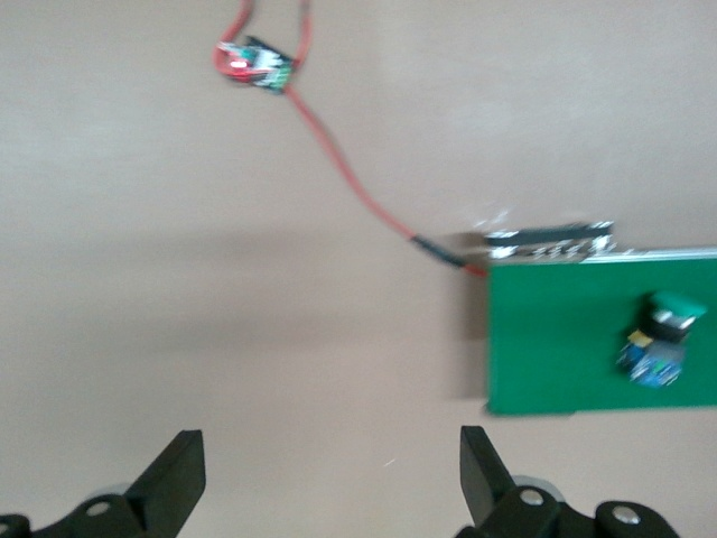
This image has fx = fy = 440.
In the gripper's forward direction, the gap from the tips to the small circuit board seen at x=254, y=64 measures 25.4 cm.
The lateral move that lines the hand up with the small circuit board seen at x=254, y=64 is 8.9 cm left.
